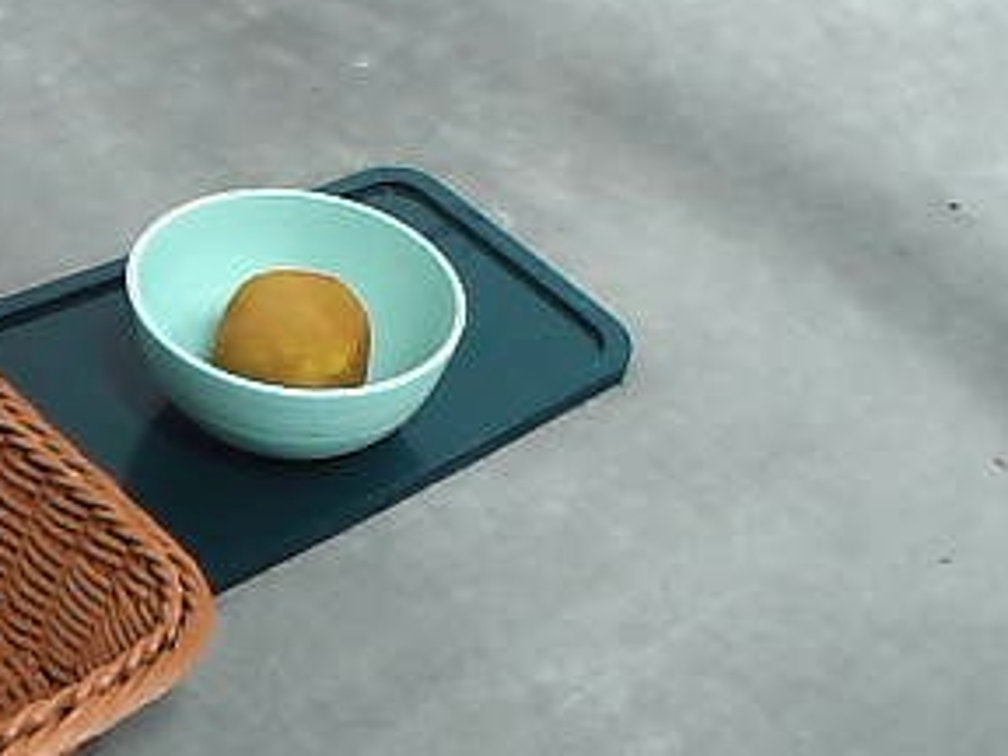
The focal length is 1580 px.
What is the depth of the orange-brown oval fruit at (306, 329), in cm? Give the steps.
Actual size ~ 5.4 cm
Opposite edges: (218, 329), (369, 329)
Apparent size = 369 - 218 = 151 px
Distance = focal length * actual size / apparent size = 1580 * 5.4 / 151 = 56.5 cm
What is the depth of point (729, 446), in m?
0.643
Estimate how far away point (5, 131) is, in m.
0.699
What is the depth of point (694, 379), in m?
0.669
